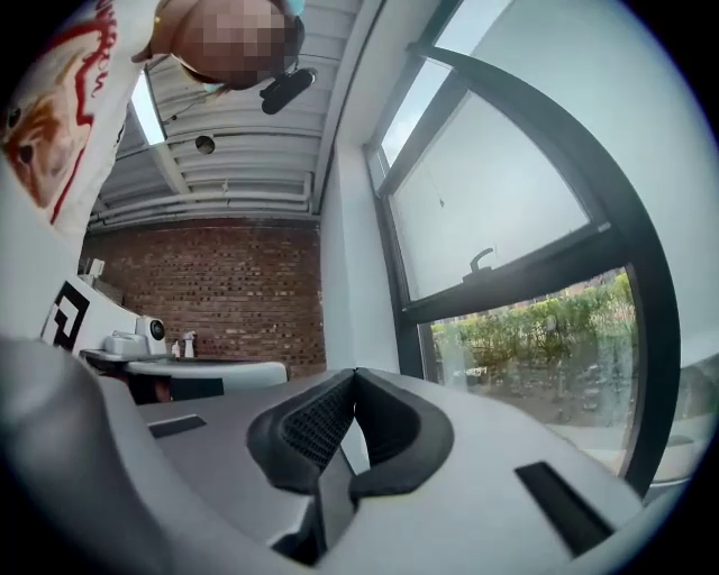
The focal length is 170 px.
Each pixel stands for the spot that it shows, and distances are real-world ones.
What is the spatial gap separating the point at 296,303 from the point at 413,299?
1.407m

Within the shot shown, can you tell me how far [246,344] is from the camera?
60.66 inches

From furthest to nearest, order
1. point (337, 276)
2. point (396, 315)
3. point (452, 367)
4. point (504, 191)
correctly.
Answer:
point (337, 276)
point (396, 315)
point (452, 367)
point (504, 191)

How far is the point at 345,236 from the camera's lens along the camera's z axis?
3.141ft

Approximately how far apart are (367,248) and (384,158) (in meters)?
0.879

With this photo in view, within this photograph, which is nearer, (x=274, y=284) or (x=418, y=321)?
(x=418, y=321)

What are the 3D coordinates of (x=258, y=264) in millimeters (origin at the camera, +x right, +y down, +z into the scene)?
(-1171, -256, 1819)

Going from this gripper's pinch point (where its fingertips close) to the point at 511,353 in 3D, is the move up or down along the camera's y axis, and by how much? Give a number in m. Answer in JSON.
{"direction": "down", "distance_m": 0.172}

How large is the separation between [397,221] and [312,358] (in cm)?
158.1

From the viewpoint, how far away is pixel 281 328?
5.632 ft

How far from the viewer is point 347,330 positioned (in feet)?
2.941

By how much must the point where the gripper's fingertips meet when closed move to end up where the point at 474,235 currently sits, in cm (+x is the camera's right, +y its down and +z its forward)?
(42.2, -23.5, 41.8)

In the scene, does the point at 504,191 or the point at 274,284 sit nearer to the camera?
the point at 504,191

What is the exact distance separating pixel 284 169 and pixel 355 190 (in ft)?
4.300

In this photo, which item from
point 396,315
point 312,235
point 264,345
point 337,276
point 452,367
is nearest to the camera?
point 452,367

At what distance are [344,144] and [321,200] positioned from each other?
914mm

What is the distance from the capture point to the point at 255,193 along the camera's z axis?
160.2cm

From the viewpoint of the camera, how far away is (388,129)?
110.0 cm

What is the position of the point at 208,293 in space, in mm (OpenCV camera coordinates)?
(-1671, 83, 1525)

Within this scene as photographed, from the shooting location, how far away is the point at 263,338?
162.0 cm

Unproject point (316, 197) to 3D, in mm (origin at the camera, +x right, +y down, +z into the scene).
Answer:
(-549, -1157, 2018)

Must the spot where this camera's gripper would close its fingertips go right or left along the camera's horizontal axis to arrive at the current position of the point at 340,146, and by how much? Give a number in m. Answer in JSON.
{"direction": "left", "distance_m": 0.146}

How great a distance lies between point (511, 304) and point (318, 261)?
1966mm

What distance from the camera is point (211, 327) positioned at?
1448 mm

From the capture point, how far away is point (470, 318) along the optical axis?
0.607m

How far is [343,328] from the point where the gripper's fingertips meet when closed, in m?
0.905

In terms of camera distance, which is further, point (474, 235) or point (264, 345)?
point (264, 345)
